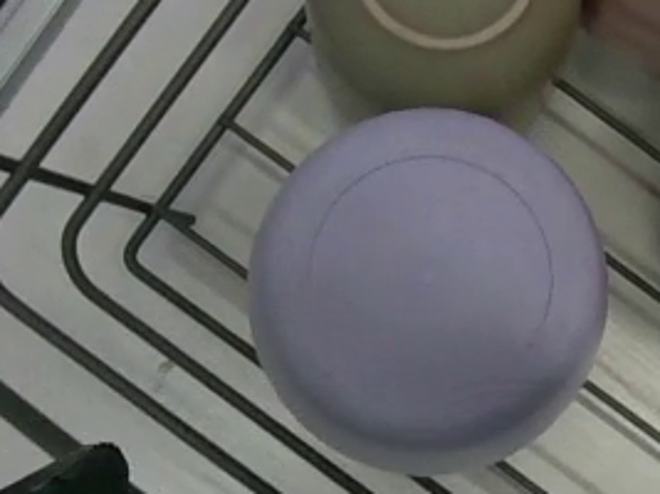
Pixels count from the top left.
* **lens-to-spot at pixel (606, 438) distance (cm):** 26
* **depth reading for the spot at pixel (119, 230) (cm):** 29
* **est. distance the spot at pixel (606, 438) to the spot at pixel (63, 371) (cm):** 16
* **the spot at pixel (119, 230) to the spot at pixel (545, 18) straight line (cm):** 14
* **Distance (the spot at pixel (23, 376), the spot at pixel (522, 45)) (cm):** 17
